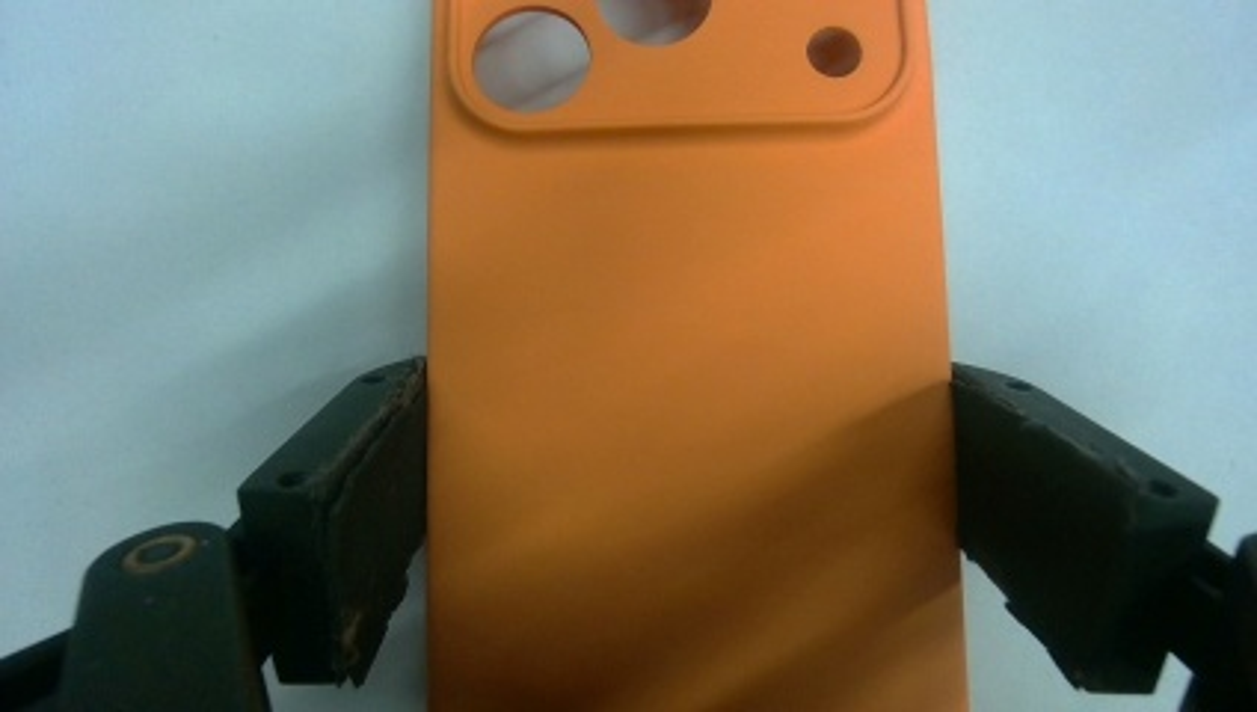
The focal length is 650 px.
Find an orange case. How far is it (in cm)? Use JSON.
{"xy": [692, 541], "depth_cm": 8.3}
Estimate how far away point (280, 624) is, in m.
0.063
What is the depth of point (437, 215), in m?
0.084
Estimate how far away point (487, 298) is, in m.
0.084
